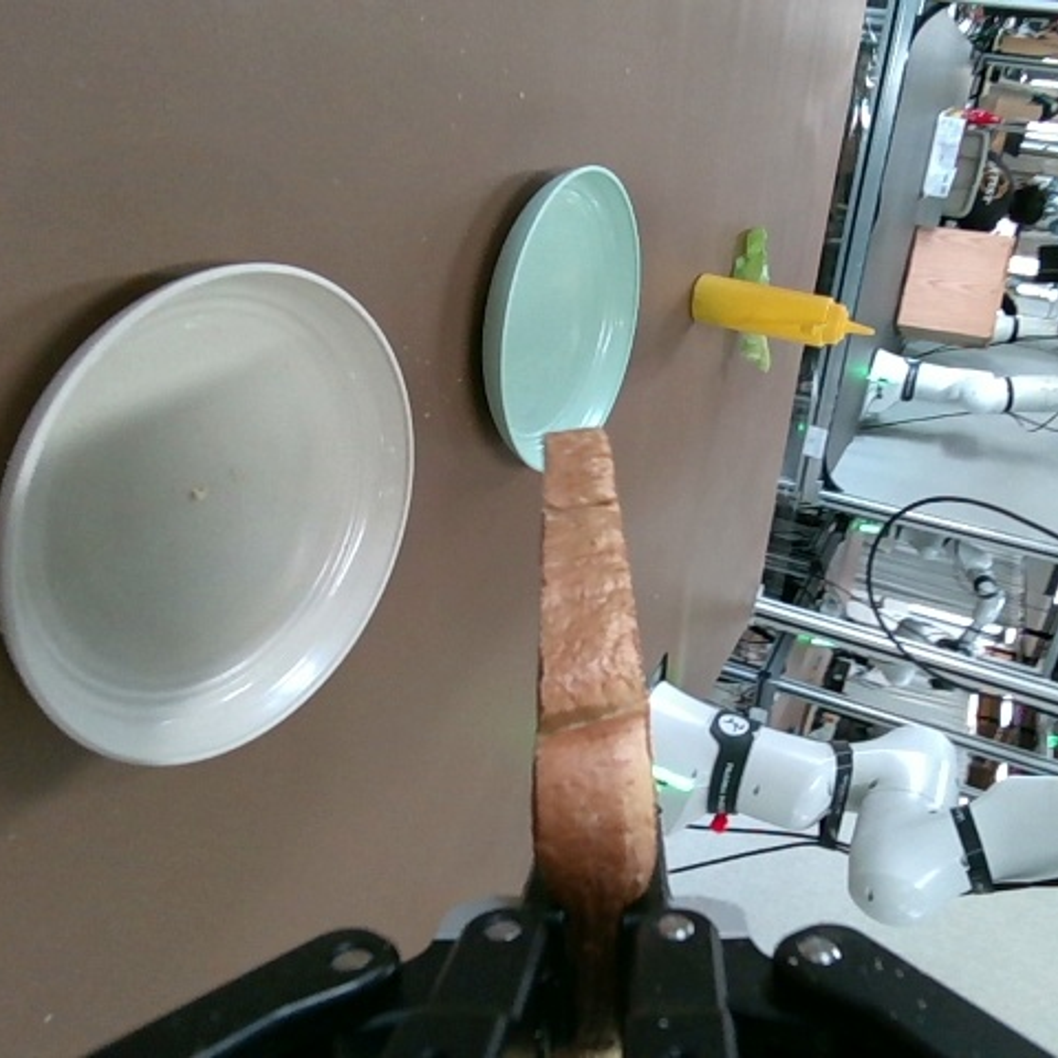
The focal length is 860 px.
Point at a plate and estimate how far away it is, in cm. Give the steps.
Location: (206, 497)
Edge pixels: (86, 743), (319, 278)
Span in the image = sqrt((319 - 86)**2 + (743 - 278)**2) = 520 px
Real span ~ 18.9 cm
Distance from the camera = focal length * real span / span in the image = 860 * 18.9 / 520 = 31.3 cm
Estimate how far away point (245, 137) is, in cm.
31.6
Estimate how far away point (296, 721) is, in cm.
43.5
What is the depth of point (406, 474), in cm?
42.4
